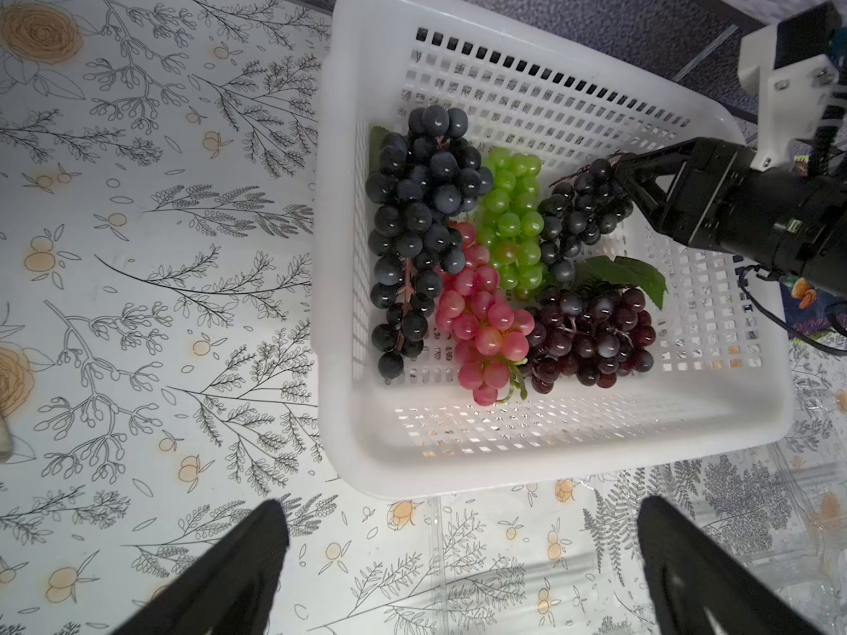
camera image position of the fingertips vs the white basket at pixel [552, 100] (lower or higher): lower
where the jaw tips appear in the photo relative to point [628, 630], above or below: above
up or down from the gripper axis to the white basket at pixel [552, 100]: up
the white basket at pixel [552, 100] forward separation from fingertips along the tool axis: 26.1 cm
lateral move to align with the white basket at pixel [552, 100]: 7.4 cm right
